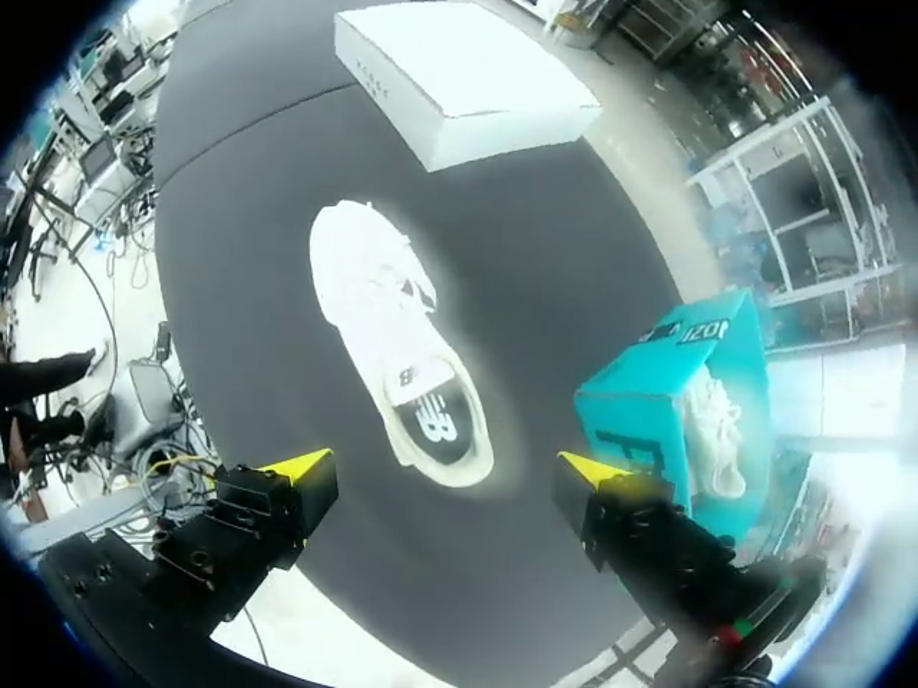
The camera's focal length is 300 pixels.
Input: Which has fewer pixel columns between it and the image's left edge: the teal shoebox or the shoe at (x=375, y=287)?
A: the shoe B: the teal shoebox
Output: A
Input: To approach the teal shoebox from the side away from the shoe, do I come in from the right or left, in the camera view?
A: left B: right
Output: B
